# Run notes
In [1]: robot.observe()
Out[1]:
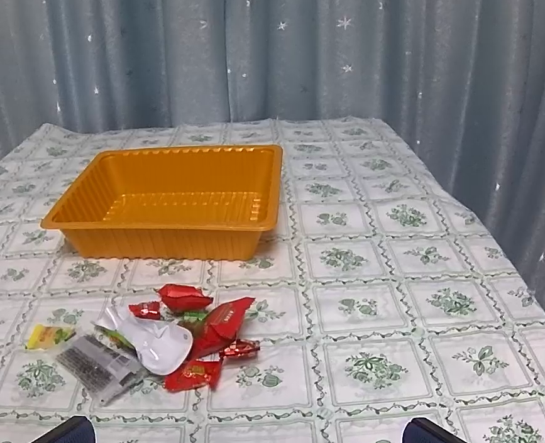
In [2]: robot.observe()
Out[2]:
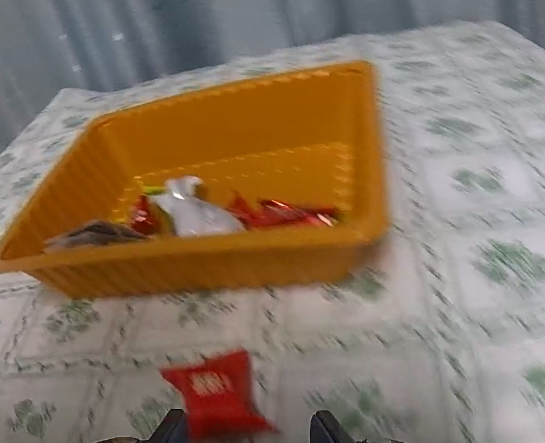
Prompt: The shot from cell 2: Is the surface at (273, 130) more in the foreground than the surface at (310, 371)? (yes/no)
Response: no

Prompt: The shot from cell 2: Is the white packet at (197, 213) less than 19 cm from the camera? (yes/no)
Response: no

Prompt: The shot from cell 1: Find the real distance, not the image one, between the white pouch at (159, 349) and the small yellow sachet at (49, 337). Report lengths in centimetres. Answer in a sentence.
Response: The estimated distance from the small yellow sachet at (49, 337) to the white pouch at (159, 349) is 12.5 cm.

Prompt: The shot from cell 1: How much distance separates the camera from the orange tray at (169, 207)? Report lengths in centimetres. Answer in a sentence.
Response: Along the camera's viewing axis, the orange tray at (169, 207) is 64.4 cm out.

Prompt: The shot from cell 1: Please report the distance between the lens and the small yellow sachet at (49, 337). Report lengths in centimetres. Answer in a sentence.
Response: The camera sees the small yellow sachet at (49, 337) at a depth of 40.9 cm.

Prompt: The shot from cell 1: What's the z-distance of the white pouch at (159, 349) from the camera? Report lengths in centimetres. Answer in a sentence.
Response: From where the picture was taken, the white pouch at (159, 349) is about 37.8 cm away.

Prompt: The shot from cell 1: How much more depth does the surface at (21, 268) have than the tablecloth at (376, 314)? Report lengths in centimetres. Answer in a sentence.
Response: From the camera, the surface at (21, 268) is more distant than the tablecloth at (376, 314) by 8.4 cm.

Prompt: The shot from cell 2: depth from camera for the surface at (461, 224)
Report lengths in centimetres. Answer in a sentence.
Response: The camera depth at the surface at (461, 224) is 29.3 cm.

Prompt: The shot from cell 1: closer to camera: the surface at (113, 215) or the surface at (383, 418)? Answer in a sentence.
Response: Between the surface at (113, 215) and the surface at (383, 418), the one more in the foreground is the surface at (383, 418).

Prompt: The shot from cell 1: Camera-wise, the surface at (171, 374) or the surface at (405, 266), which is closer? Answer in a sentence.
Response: Of the two, the surface at (171, 374) and the surface at (405, 266), the one nearest the camera is the surface at (171, 374).

